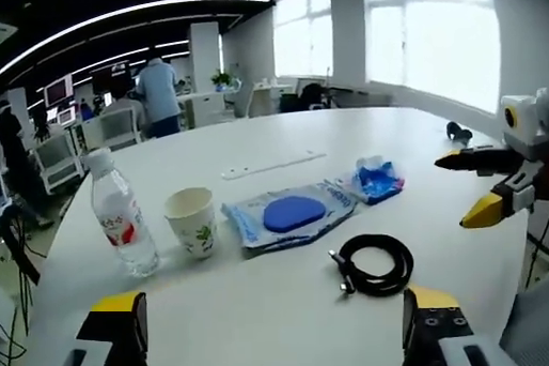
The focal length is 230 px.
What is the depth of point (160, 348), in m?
0.184
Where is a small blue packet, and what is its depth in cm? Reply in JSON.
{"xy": [375, 179], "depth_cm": 44.1}
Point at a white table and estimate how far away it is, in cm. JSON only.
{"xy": [256, 352], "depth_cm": 18.6}
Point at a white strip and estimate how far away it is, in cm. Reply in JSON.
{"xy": [272, 165], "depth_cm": 56.4}
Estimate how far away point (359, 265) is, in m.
0.274
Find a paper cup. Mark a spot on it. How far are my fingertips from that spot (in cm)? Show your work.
Where the fingertips would meet: at (262, 286), depth ≈ 12.4 cm
Paper cup: at (193, 222), depth ≈ 26.2 cm
Forward = object depth - fingertip depth = 26.2 - 12.4 = 13.8 cm
Right of the fingertips ≈ -8.5 cm
Down from the fingertips ≈ -2.2 cm
Total distance = √(forward² + right² + down²) = √(13.8² + (-8.5)² + (-2.2)²) = 16.4 cm
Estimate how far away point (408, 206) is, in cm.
38.0
